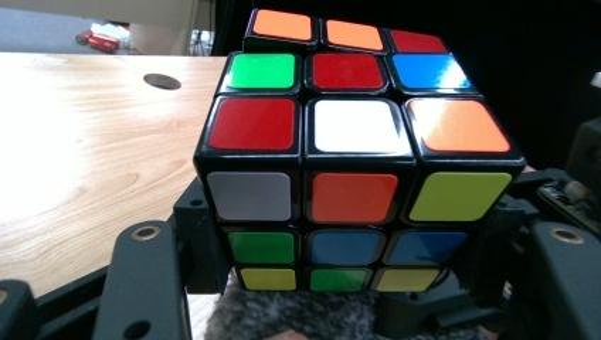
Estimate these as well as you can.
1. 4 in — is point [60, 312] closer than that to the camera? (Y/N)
Y.
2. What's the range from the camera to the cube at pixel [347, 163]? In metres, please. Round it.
About 0.06 m.
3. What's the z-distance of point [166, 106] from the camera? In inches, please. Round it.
About 15 in.
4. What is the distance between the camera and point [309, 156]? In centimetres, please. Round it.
About 6 cm.
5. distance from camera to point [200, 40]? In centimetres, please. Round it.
About 187 cm.
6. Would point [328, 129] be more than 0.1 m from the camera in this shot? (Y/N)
N.
